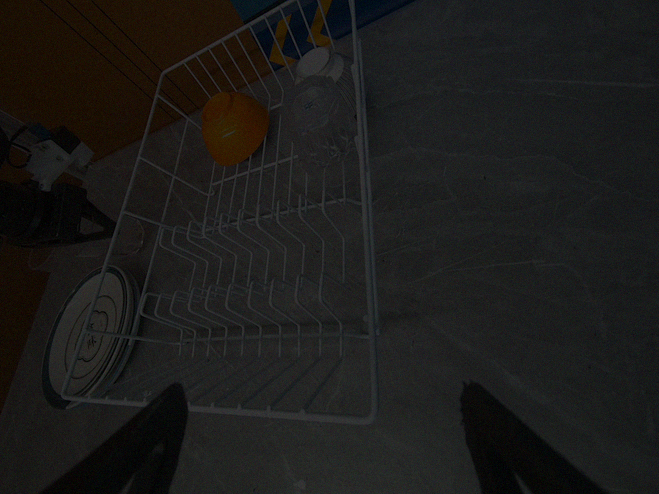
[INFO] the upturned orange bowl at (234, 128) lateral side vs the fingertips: Left
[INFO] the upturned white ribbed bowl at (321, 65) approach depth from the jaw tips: 34 centimeters
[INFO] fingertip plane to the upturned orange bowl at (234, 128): 37 centimeters
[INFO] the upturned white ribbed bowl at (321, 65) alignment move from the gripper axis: 0 centimeters to the right and 11 centimeters up
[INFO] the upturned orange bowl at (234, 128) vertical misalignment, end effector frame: 4 centimeters up
